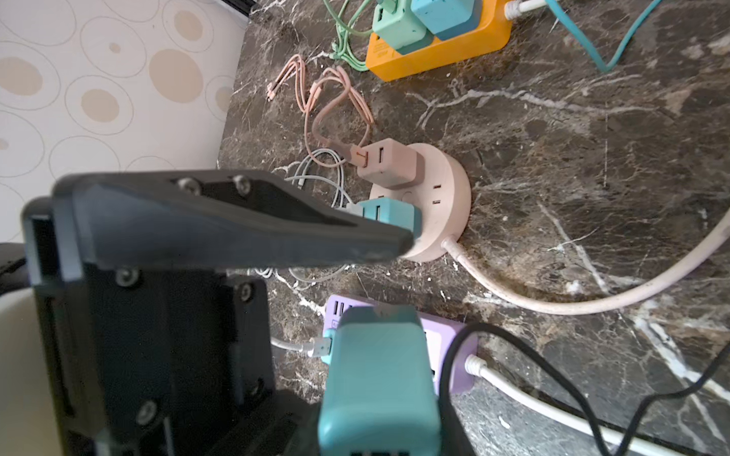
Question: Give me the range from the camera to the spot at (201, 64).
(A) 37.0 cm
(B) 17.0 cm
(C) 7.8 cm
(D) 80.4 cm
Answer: (D)

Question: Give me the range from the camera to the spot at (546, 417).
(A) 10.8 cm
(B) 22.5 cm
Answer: (B)

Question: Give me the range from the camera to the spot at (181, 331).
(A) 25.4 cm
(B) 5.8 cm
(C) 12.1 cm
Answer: (C)

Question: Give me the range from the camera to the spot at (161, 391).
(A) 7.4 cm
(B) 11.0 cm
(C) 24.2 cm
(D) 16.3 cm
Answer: (B)

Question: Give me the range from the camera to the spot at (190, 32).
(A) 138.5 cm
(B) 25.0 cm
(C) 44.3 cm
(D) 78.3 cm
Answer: (D)

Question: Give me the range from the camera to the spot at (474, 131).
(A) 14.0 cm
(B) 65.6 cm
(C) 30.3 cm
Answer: (C)

